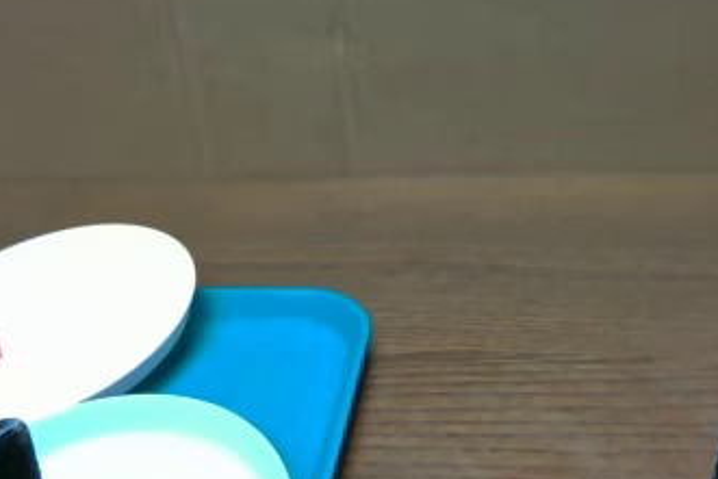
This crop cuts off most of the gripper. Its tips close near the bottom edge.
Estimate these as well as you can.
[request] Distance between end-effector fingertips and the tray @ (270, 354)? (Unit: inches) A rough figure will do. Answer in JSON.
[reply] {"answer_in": 13}
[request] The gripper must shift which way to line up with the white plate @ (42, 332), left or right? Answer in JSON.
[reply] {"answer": "left"}
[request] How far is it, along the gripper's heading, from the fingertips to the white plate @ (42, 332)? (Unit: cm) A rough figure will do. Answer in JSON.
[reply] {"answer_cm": 30}
